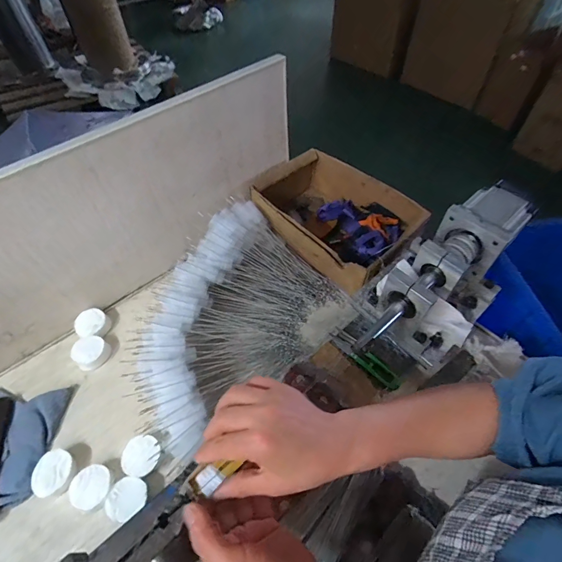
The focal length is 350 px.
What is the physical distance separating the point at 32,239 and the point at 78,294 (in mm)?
122

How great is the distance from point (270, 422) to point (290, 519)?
0.185 metres

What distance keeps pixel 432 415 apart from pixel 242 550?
0.197 metres

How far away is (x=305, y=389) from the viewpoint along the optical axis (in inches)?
17.81

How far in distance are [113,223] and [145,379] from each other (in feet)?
0.776

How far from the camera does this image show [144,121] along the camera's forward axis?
1.512 ft

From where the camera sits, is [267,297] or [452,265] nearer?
[452,265]

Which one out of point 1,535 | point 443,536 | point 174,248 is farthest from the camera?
point 174,248

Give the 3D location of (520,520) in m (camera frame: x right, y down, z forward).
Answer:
(0.163, 0.163, 0.235)

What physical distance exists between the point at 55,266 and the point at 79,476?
279 millimetres

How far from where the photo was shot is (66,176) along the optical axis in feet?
1.424

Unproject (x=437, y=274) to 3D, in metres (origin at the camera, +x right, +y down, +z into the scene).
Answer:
(0.206, -0.009, 0.456)

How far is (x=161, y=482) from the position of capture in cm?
43.9

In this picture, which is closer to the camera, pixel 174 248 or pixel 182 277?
pixel 182 277

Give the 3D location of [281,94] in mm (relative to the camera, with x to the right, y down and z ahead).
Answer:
(1, -324, 600)

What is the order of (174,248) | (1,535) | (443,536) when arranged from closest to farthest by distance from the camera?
(443,536)
(1,535)
(174,248)

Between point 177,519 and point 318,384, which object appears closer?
point 177,519

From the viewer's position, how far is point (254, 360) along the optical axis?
51.7 centimetres

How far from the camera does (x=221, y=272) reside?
0.557 m

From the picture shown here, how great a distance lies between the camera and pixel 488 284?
20.29 inches

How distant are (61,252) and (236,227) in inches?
10.23

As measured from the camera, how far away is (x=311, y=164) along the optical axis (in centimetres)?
74.5

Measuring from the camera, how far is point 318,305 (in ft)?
1.956
